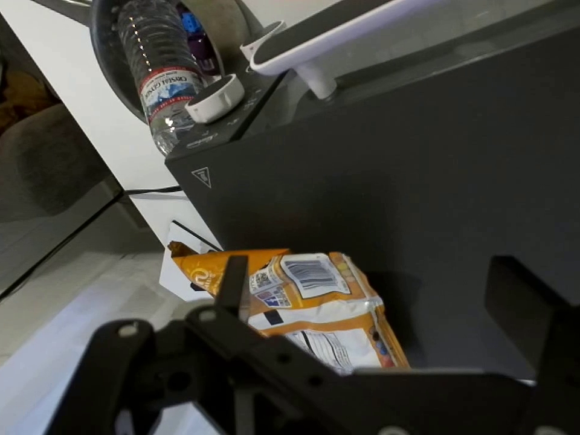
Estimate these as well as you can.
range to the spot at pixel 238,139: 27.8 cm.
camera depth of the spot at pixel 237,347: 9.6 cm.
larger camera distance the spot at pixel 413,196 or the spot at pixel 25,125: The spot at pixel 25,125.
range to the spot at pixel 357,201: 25.5 cm.
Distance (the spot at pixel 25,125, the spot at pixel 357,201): 134.8 cm.
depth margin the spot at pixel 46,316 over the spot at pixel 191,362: 200.8 cm.
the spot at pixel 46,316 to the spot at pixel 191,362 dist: 235.4 cm.
